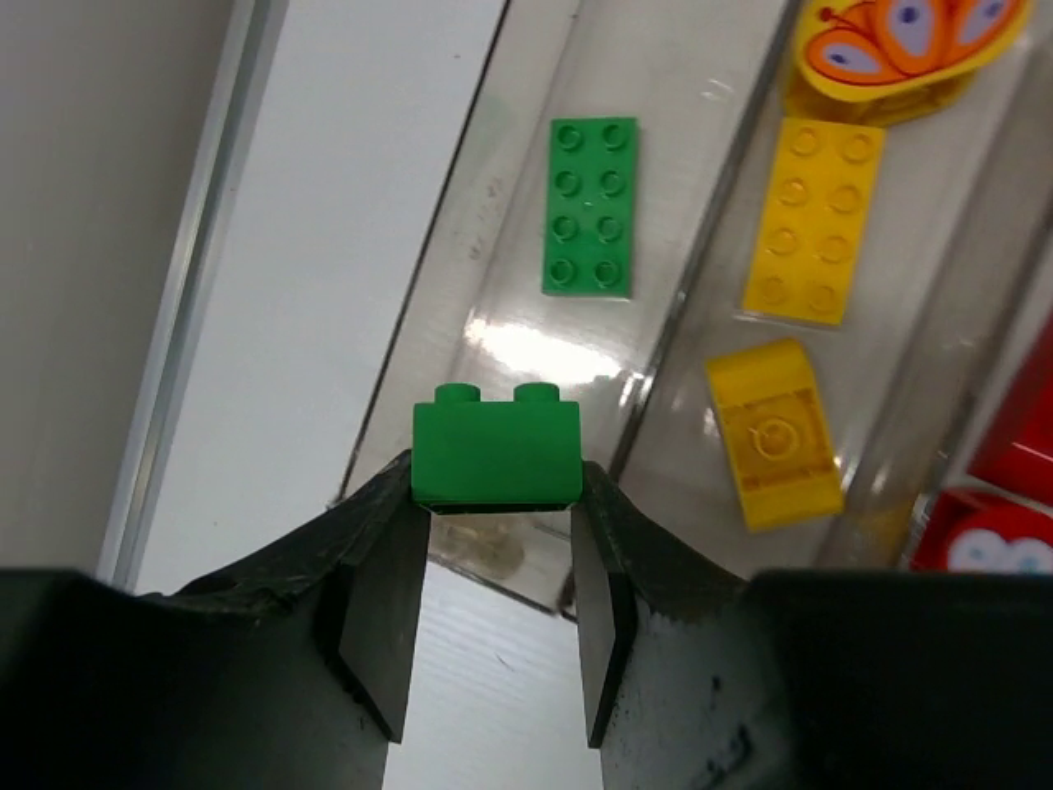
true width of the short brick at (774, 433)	3.4 centimetres.
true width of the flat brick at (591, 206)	3.2 centimetres.
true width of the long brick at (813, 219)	3.2 centimetres.
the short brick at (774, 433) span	6.1 centimetres.
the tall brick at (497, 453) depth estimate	12.1 centimetres.
